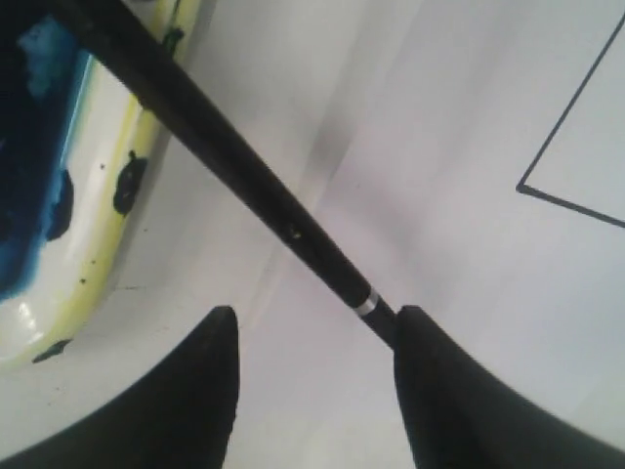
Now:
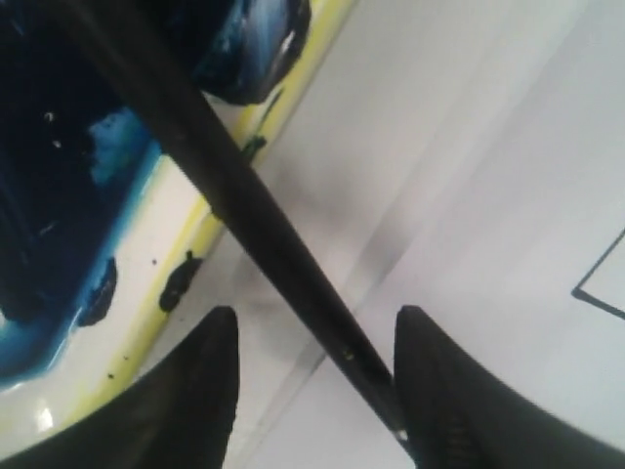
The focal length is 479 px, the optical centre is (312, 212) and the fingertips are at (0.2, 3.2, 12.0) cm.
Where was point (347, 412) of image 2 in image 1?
[325, 312]
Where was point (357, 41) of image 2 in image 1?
out of view
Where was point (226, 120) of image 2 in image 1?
[143, 16]
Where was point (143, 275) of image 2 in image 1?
[93, 181]
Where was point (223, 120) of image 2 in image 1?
[141, 18]
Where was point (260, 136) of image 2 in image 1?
[176, 27]
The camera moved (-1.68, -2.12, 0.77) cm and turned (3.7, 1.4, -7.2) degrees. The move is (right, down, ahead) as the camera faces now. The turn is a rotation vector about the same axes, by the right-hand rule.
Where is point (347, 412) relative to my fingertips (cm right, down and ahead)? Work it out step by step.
Match in image 1: (325, 312)
Lens distortion: small
Without the rotation = (325, 312) rotated by (-3.7, -1.4, 7.2) degrees = (299, 345)
Shift in y = 345 - 412 = -67 px
Pixels from centre = 345 - 212 = 133 px
Depth = (focal length * move down - pixels from centre * move ahead) / shift = (479 * (-2.12) - 133 * 0.77) / (-67) = (-1015.48 - 102.41) / (-67) = -1117.89 / (-67) = 16.7 cm
Right of the camera = (x - centre x) * depth / focal length = (347 - 312) * 16.7 / 479 = 1.2 cm
Down from the camera = (y - centre y) * depth / focal length = (412 - 212) * 16.7 / 479 = 7.0 cm
From the fingertips = (right, down, depth) - fingertips = (1.2, 7.0, 16.7) - (0.2, 3.2, 12.0) = (1.0, 3.8, 4.7) cm
Between the fingers? no
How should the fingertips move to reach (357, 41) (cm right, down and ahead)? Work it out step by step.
Match in image 1: out of view, so can't triangulate
Depth by eye: about 11.0 cm
Right of the camera = (x - centre x) * depth / focal length = (357 - 312) * 11.0 / 479 = 1.0 cm
Down from the camera = (y - centre y) * depth / focal length = (41 - 212) * 11.0 / 479 = -3.9 cm
From the fingertips = (right, down, depth) - fingertips = (1.0, -3.9, 11.0) - (0.2, 3.2, 12.0) = (0.8, -7.1, -1.0) cm
Between the fingers? no
